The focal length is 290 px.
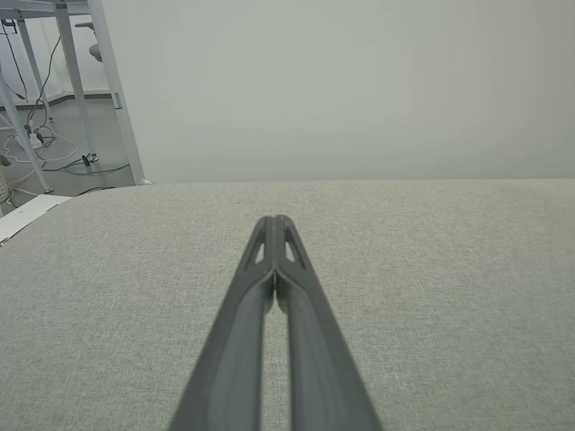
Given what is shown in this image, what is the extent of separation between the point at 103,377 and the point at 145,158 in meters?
0.607

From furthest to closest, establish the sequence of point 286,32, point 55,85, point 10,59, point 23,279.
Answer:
point 55,85
point 10,59
point 286,32
point 23,279

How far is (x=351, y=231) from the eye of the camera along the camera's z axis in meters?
0.344

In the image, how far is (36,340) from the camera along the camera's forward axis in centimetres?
22.2

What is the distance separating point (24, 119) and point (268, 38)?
228.4cm

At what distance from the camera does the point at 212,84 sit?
0.601m

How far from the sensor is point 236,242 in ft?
1.064

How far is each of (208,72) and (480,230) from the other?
553 mm

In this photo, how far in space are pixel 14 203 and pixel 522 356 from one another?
159.5 cm

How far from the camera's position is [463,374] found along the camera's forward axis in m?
0.214

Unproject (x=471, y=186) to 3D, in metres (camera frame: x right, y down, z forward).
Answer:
(0.283, -0.045, 0.465)

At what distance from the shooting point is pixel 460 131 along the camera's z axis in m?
0.663

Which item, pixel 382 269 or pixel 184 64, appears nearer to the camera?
pixel 382 269

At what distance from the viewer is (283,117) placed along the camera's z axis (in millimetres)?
642

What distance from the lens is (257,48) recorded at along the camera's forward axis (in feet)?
1.851

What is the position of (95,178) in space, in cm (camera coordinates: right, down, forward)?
(-93.2, -18.3, 133.9)

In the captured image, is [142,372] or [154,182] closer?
[142,372]

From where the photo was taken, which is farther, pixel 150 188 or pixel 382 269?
pixel 150 188

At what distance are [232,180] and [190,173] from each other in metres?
0.109

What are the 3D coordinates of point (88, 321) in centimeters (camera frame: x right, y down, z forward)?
(-17.1, 9.1, 23.8)

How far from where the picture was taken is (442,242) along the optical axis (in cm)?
32.9

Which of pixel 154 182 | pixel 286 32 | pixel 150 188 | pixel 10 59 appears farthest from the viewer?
pixel 10 59

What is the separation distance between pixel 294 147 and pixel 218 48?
0.264m
